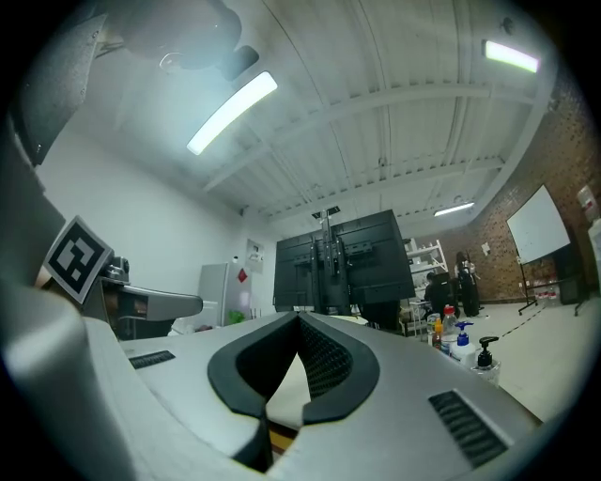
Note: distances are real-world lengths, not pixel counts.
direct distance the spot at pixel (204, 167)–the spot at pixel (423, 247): 5.87 m.
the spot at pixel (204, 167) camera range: 2.01 m.
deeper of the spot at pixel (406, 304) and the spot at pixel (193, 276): The spot at pixel (406, 304).
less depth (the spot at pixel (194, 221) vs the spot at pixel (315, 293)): The spot at pixel (315, 293).
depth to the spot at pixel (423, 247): 3.61 m.
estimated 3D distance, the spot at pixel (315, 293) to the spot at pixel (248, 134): 2.14 m.
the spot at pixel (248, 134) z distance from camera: 1.65 m.
